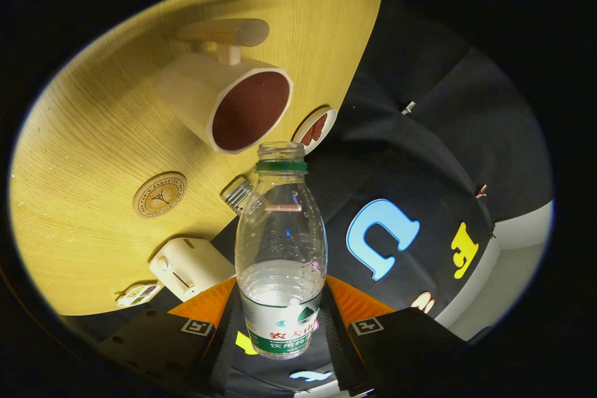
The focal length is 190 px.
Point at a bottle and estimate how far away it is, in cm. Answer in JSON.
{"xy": [281, 255], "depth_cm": 9.9}
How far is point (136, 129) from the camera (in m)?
0.141
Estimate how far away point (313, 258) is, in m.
0.102
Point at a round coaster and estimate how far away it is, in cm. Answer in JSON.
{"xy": [160, 194], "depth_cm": 23.4}
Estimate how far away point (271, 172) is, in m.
0.104
